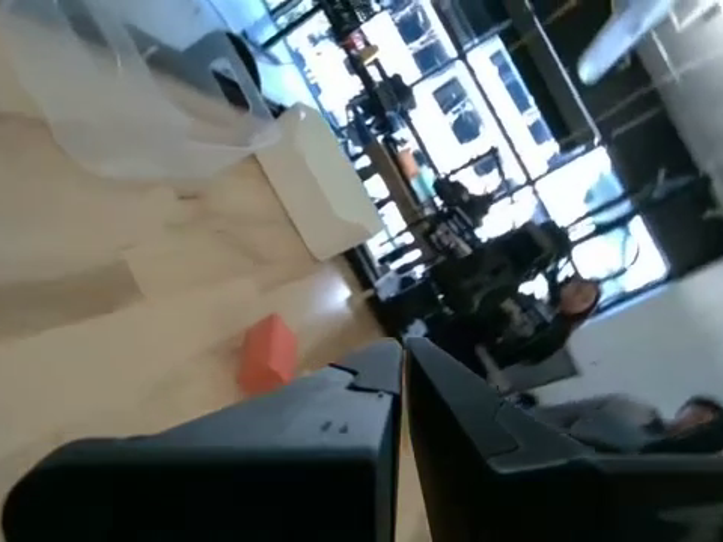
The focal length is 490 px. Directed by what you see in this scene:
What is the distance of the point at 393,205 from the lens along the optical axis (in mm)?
2190

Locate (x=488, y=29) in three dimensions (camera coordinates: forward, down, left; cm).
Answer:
(411.9, -203.7, -107.1)

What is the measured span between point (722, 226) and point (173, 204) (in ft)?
15.525

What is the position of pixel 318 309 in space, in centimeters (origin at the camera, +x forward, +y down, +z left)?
(56.2, 4.4, 5.0)

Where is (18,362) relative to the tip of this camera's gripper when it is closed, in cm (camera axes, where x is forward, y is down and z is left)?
(10.6, 2.1, 16.3)

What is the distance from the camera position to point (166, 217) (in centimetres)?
37.2

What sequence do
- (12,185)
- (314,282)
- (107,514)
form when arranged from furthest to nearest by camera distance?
1. (314,282)
2. (12,185)
3. (107,514)

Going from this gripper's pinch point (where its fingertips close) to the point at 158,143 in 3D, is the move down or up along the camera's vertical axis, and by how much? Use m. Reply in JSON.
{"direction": "up", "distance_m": 0.103}

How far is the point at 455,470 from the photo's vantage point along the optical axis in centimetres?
6.8

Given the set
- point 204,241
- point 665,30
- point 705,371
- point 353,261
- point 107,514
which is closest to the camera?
point 107,514

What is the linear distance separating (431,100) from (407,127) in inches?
12.02

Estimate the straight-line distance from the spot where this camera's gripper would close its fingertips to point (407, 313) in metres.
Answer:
0.656

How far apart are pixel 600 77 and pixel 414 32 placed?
157.8 cm

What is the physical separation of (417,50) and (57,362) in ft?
14.710

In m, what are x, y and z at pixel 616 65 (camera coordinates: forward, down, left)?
(3.980, -1.677, -2.082)

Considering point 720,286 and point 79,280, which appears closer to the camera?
point 79,280

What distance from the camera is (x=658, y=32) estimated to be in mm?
3605

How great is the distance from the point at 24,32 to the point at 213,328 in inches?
8.65

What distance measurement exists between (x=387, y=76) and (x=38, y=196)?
4336 mm

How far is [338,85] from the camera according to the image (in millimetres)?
4355

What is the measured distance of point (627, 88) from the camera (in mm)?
3985

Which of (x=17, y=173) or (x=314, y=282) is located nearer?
(x=17, y=173)

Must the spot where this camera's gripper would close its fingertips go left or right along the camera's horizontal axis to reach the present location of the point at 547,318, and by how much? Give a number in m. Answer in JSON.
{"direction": "right", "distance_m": 0.220}

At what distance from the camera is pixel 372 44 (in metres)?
4.270

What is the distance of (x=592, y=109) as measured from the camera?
13.268 feet

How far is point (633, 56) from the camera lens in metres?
3.963
